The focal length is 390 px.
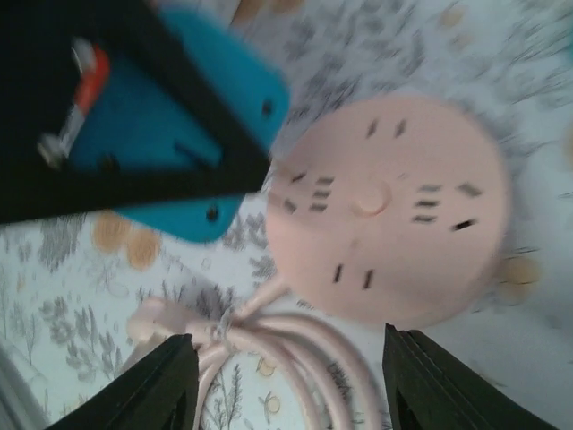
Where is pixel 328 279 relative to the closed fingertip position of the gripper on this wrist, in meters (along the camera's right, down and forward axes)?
(0.014, -0.009, 0.060)

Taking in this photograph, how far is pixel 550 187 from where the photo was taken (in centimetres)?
15.5

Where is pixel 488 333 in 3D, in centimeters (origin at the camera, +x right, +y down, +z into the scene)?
(7.9, 4.6, 14.7)

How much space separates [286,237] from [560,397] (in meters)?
0.116

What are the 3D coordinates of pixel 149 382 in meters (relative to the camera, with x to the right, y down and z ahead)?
(-0.025, 0.031, 0.070)

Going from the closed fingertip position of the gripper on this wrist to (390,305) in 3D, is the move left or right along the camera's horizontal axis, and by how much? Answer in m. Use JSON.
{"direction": "right", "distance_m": 0.035}

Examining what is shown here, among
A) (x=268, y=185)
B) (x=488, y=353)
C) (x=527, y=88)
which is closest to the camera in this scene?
(x=488, y=353)

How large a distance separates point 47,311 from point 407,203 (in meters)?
0.265

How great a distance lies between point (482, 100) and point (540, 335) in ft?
0.351

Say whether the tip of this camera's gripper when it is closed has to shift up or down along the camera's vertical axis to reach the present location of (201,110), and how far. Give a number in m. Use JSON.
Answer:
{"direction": "up", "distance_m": 0.064}

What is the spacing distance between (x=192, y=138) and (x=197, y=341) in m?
0.114

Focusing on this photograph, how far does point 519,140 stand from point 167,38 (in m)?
0.150

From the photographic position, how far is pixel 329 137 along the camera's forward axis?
0.587ft

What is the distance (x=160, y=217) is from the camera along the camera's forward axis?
121 millimetres

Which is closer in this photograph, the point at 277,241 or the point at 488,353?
the point at 488,353

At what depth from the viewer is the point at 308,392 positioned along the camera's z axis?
169 mm

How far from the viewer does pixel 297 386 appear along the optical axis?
0.558 feet

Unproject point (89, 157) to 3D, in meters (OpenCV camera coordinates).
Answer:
(-0.055, -0.016, 0.107)

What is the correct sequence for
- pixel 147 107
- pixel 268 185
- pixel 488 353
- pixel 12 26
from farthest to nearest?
pixel 268 185 → pixel 488 353 → pixel 147 107 → pixel 12 26

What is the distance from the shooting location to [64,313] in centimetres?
26.8

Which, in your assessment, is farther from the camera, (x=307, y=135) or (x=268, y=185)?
(x=268, y=185)

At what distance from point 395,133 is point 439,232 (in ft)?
0.157

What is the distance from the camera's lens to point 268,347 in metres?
0.172

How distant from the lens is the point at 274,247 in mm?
172

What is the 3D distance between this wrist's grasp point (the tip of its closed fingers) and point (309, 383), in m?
0.089

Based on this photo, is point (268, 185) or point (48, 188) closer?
point (48, 188)

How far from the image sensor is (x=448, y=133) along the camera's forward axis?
0.152m
